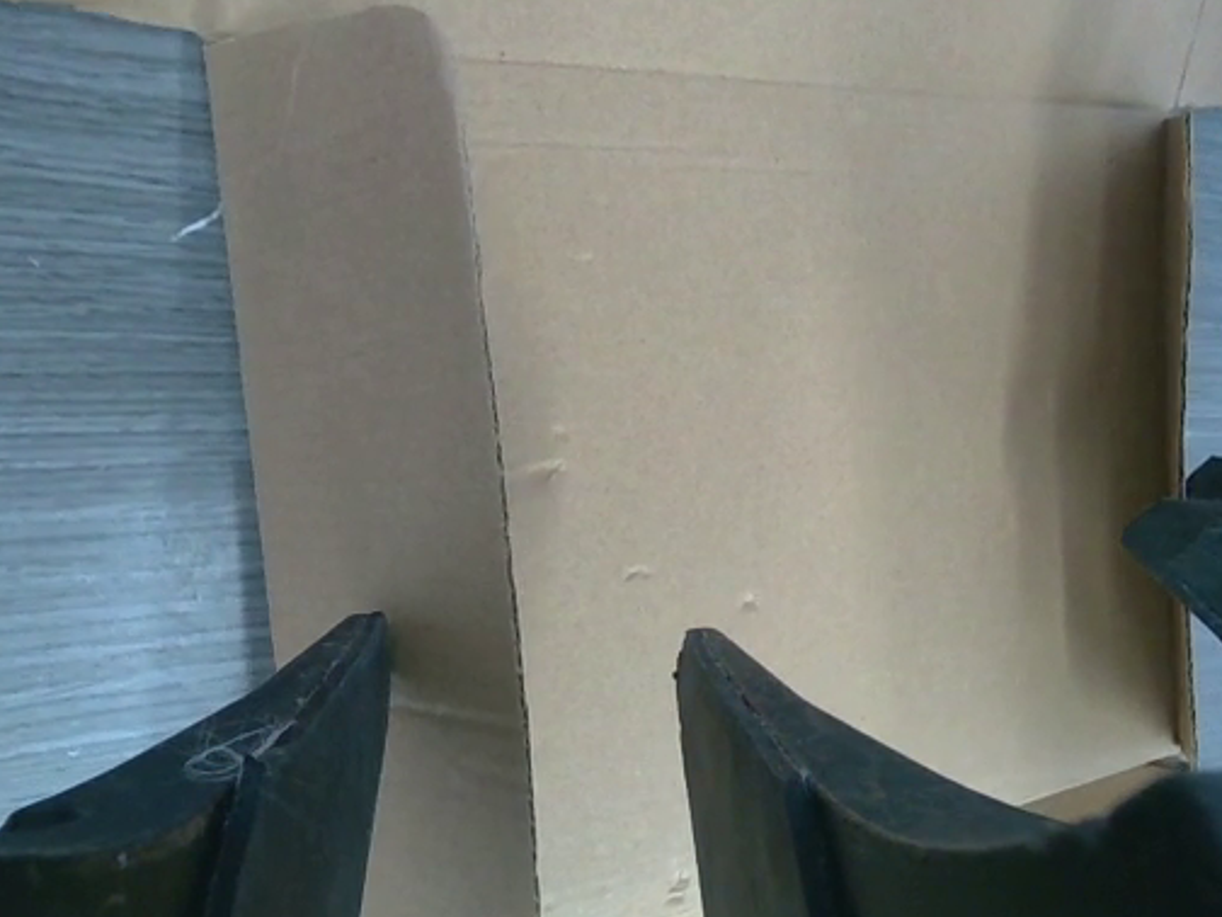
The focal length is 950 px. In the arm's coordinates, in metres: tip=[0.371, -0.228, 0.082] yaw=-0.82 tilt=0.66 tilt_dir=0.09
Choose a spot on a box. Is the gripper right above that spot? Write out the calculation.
Box: at (726, 285)
Going straight down, the gripper lands at: (395, 492)
Offset right in the image ≈ 0.071 m
Offset up in the image ≈ 0.043 m
Image right, in the arm's axes = (cos(yaw), sin(yaw)) = (cos(-0.82), sin(-0.82)) = (0.682, -0.731)
Image up, in the arm's axes = (-sin(yaw), cos(yaw)) = (0.731, 0.682)
Move = offset right · image right + offset up · image up = 0.071 · (0.682, -0.731) + 0.043 · (0.731, 0.682) = (0.080, -0.023) m
New position = tip + move = (0.371, -0.228) + (0.080, -0.023) = (0.451, -0.251) m
Length of the move = √(0.080² + (-0.023)²) = 0.083 m
Lined up (within 0.02 m)? 0.083 ≥ 0.02, so no
